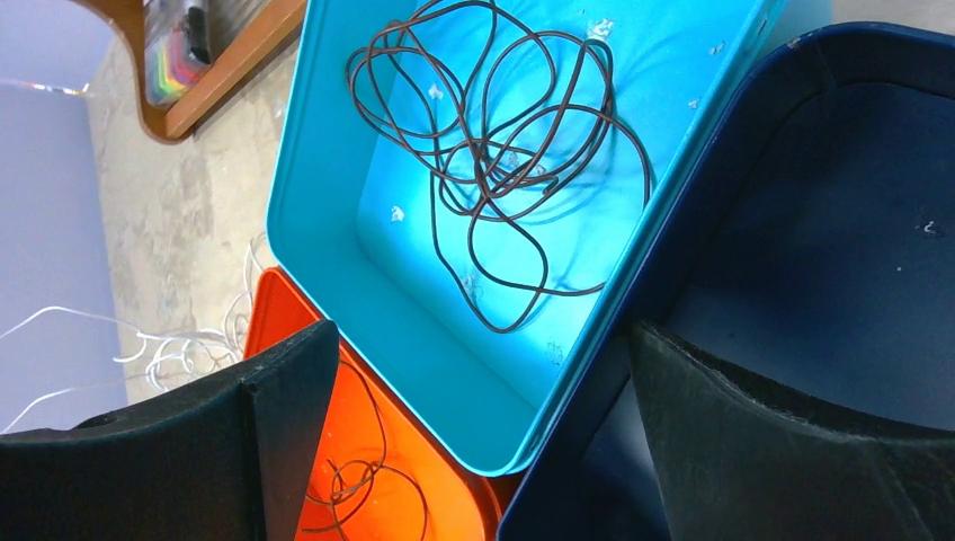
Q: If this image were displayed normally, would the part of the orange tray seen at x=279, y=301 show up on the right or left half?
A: left
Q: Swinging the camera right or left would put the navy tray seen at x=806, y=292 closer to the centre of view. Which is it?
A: right
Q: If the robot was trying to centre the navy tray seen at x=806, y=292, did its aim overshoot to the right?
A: no
